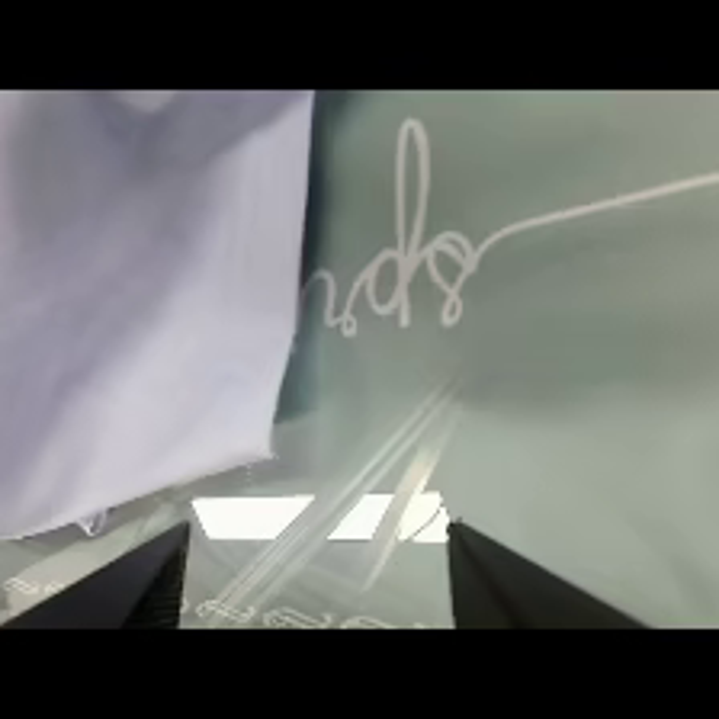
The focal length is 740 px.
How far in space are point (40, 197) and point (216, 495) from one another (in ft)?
0.379

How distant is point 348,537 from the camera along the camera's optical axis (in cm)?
23.7

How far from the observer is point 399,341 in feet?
0.630

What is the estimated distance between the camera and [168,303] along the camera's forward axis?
22.7 centimetres

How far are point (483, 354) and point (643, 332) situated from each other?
0.120 feet

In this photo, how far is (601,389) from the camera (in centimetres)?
17.1

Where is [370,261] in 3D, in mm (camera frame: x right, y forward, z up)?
(15, 185, 35)

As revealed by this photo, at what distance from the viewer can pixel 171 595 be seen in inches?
6.94

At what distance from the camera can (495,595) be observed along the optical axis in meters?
0.159

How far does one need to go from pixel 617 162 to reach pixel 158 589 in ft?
0.435

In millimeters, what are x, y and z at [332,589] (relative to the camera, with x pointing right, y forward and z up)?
(7, 253, -65)

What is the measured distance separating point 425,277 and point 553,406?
0.144ft

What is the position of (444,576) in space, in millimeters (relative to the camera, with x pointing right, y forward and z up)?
(40, 222, -53)

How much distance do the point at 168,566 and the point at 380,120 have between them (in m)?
0.114

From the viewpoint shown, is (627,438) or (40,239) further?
(40,239)

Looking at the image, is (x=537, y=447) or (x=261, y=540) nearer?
(x=537, y=447)

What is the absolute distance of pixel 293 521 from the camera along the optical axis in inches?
9.72

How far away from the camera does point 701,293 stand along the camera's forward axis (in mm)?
151

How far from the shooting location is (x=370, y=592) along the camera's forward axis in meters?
0.244

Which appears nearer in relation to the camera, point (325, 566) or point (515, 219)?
point (515, 219)

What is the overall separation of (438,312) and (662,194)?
0.056 meters
